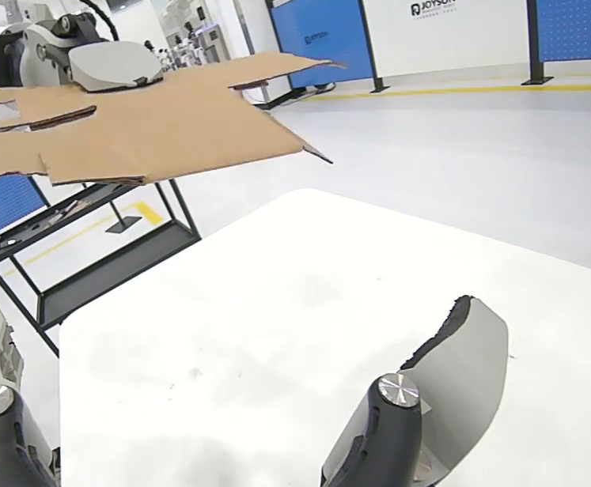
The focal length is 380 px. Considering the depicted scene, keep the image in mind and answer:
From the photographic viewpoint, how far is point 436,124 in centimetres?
273.8

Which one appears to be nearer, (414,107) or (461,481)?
(461,481)

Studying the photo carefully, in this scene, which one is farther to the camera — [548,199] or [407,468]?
[548,199]

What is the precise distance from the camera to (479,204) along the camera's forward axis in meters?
1.890

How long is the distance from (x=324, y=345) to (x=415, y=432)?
380 millimetres

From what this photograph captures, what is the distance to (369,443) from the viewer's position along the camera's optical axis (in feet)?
0.244

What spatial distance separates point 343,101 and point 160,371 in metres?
3.791

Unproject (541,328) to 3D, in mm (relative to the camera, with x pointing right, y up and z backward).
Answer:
(225, -81, -399)

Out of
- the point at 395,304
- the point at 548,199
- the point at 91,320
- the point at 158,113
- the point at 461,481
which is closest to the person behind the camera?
the point at 158,113

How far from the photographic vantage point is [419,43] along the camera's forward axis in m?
3.286

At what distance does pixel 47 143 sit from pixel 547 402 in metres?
0.402

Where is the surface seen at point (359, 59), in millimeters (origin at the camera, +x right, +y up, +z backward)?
(525, 1667, -3789)

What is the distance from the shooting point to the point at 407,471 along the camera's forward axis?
0.072m

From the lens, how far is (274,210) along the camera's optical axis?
778 mm

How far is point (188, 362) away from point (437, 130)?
2.542 metres

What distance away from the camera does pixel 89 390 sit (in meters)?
0.483

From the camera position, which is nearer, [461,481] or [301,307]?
[461,481]

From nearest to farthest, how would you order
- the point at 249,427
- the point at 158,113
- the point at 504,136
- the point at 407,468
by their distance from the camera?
the point at 407,468 < the point at 158,113 < the point at 249,427 < the point at 504,136

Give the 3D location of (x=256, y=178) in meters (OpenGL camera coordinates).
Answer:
(-0.368, 0.493, -3.042)

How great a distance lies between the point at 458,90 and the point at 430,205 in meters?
1.484

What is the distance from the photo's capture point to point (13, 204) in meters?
3.301

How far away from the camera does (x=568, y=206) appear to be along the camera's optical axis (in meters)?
1.694

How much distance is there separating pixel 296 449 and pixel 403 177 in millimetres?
2119
